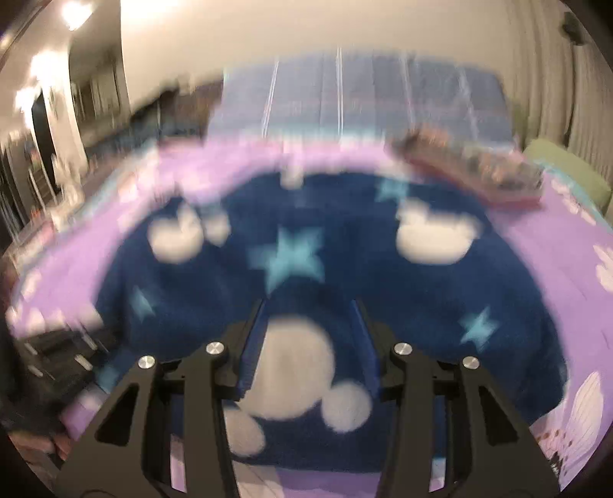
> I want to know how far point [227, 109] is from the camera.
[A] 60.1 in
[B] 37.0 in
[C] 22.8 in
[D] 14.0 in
[B] 37.0 in
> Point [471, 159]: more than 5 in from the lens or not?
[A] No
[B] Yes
[B] Yes
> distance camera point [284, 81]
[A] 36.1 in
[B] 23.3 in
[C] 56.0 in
[A] 36.1 in
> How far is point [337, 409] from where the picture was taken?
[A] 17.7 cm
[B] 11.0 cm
[B] 11.0 cm
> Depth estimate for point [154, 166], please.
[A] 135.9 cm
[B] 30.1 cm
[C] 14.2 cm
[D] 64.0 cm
[D] 64.0 cm
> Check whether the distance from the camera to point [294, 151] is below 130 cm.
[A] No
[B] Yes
[B] Yes
